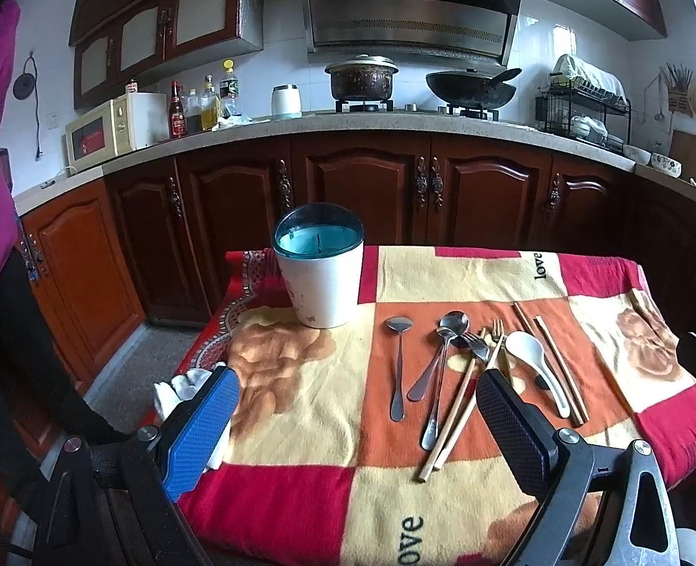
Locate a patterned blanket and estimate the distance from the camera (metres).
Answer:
(459, 511), 0.187 metres

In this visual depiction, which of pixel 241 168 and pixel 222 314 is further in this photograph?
pixel 241 168

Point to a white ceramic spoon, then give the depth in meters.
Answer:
[532, 359], 0.330 meters

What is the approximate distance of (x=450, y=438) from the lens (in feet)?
0.82

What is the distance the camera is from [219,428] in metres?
0.10

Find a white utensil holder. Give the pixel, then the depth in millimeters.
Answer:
(321, 275), 367 millimeters

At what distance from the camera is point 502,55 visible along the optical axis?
942 mm

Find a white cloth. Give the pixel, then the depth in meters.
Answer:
(184, 388), 0.311 meters

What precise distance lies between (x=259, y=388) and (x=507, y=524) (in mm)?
294

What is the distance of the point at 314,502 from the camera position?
0.21 m

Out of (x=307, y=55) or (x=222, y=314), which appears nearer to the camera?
(x=222, y=314)

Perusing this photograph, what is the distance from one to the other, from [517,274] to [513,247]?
0.51m

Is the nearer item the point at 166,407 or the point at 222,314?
the point at 166,407

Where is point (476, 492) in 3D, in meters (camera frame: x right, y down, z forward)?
(0.111, 0.182, 0.200)

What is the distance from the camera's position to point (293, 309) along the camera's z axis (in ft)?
1.52

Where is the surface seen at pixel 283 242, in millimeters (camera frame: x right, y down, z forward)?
(-89, -56, 414)

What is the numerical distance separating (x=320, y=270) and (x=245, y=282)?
244mm

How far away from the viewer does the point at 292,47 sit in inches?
42.60

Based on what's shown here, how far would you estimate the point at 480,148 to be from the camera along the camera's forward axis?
0.76 metres

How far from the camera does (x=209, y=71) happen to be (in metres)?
1.13

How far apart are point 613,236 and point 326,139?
3.572 feet
